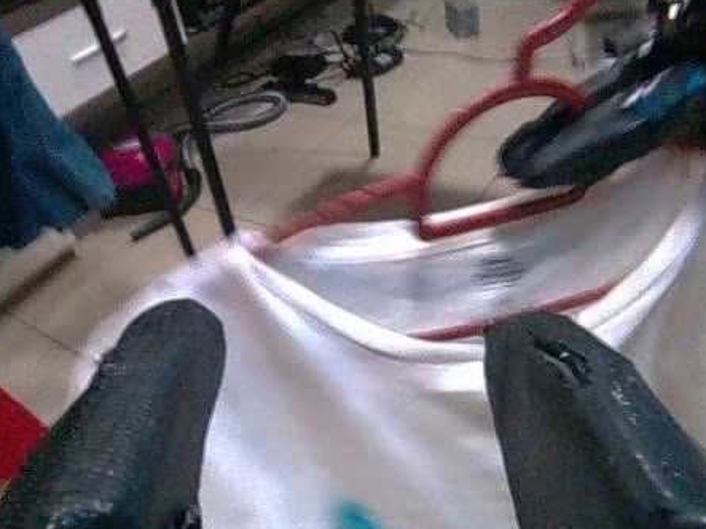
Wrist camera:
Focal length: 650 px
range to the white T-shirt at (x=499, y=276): 28 cm
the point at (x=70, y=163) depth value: 84 cm
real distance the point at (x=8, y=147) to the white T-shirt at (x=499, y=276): 78 cm
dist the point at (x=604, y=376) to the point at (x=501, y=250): 20 cm
